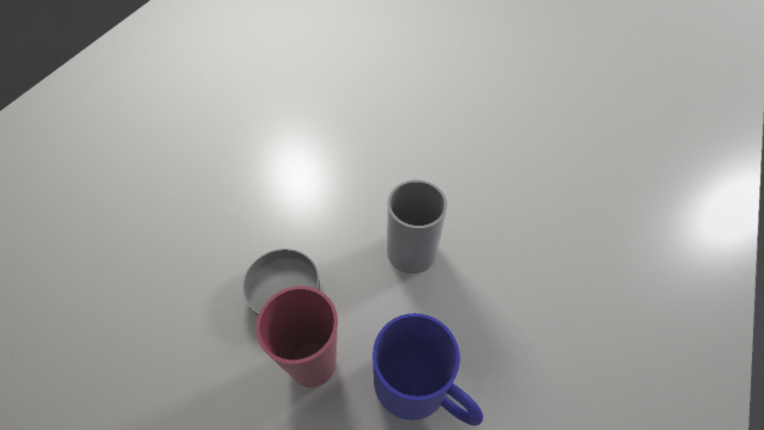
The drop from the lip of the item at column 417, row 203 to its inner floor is 9.4 centimeters.
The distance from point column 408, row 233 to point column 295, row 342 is 15.5 centimeters.
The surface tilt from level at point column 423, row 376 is 0°.
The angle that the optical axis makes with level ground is 56°.
